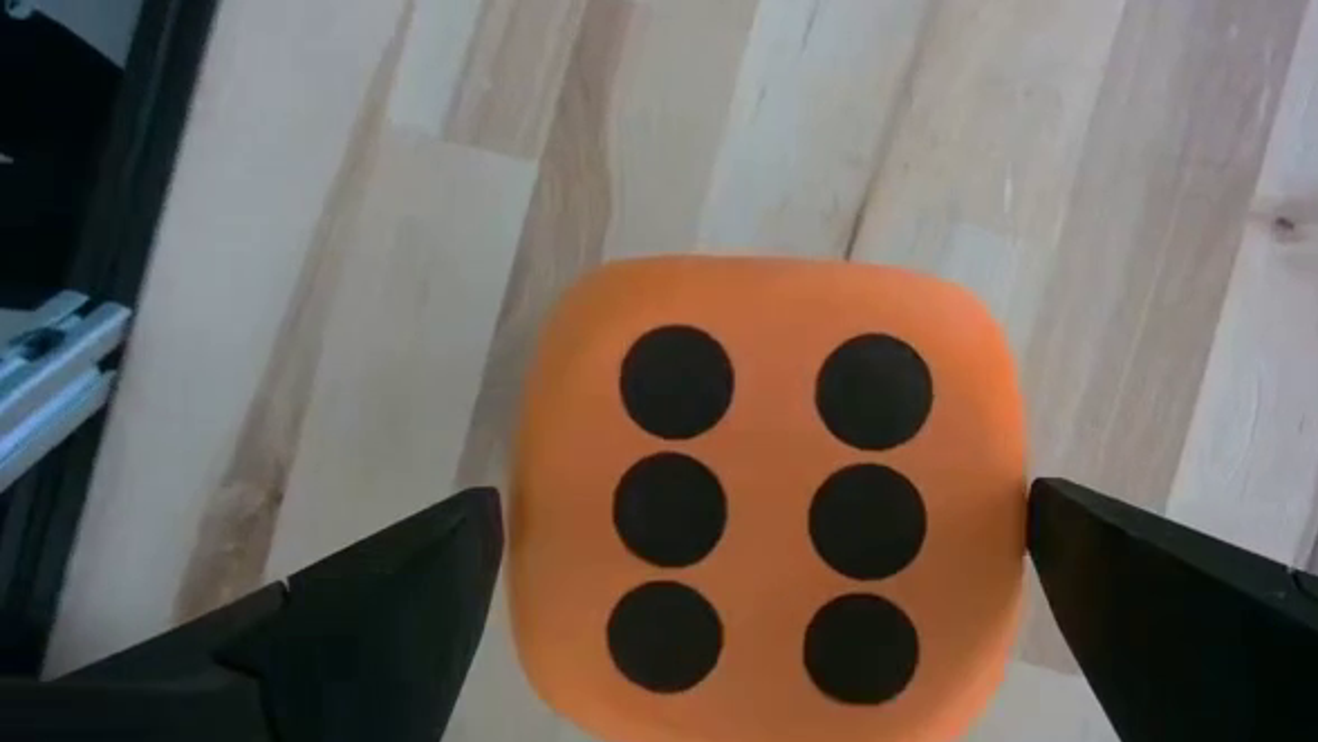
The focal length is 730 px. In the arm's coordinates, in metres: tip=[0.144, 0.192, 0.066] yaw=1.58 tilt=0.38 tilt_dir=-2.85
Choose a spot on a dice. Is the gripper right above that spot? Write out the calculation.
Dice: pixel (760, 521)
Going straight down, the gripper lands at: (783, 522)
Gap right in the image ≈ -0.004 m
Gap up in the image ≈ 0.000 m
Image right, in the arm's axes = (cos(yaw), sin(yaw)) = (cos(1.58), sin(1.58)) = (-0.009, 1.000)
Image up, in the arm's axes = (-sin(yaw), cos(yaw)) = (-1.000, -0.009)
Move = gap right · image right + gap up · image up = -0.004 · (-0.009, 1.000) + 0.000 · (-1.000, -0.009) = (0.000, -0.004) m
Goal = tip + move = (0.144, 0.192) + (0.000, -0.004) = (0.144, 0.188) m
Distance to move = √(0.000² + (-0.004)²) = 0.004 m
Lined up (within 0.02 m)? 0.004 < 0.02, so yes
